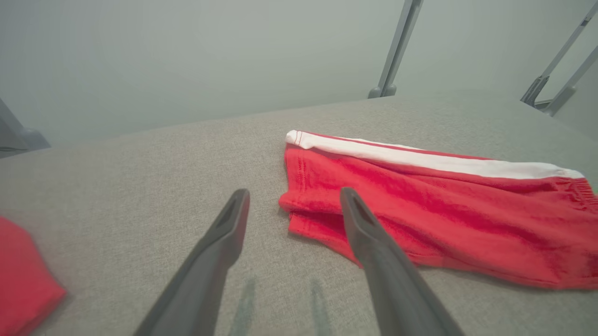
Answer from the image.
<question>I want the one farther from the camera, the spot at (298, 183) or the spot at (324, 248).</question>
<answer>The spot at (298, 183).</answer>
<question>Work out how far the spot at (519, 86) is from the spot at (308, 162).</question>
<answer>About 141.0 cm.</answer>
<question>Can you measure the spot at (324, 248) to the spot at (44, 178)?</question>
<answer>About 29.3 cm.</answer>
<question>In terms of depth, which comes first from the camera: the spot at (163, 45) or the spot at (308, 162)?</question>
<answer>The spot at (308, 162).</answer>
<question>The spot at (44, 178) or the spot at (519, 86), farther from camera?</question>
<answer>The spot at (519, 86).</answer>
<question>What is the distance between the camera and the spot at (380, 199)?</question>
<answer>About 21.8 cm.</answer>
